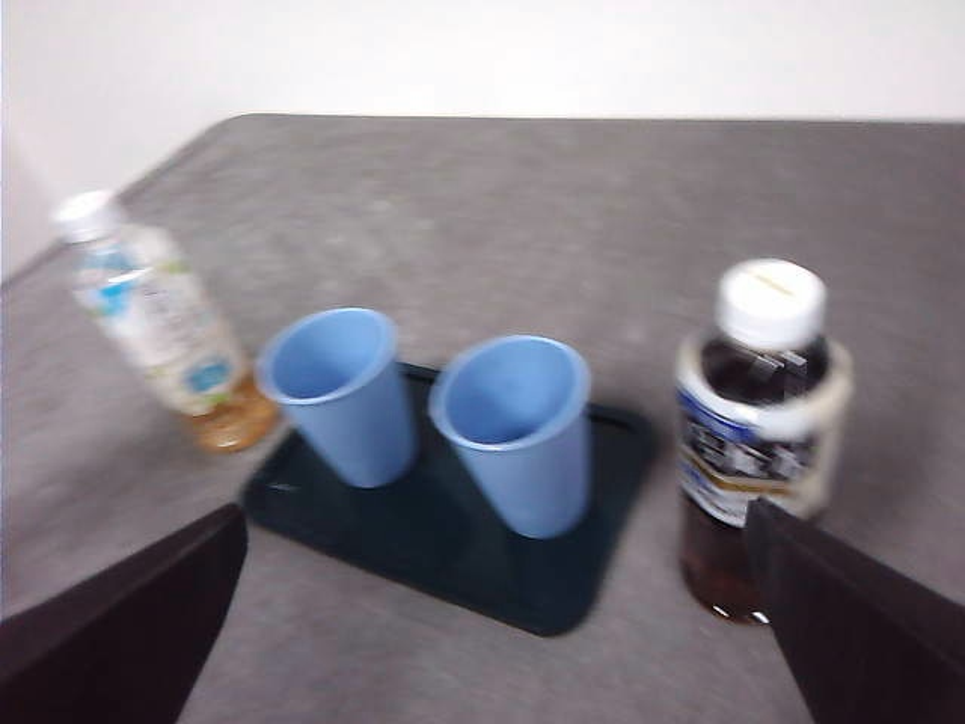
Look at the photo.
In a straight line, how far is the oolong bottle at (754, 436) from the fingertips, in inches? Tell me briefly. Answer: Close to 6.4 in.
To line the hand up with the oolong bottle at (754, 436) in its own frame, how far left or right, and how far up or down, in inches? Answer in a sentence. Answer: Move the gripper 3.8 in right and 1.8 in down.
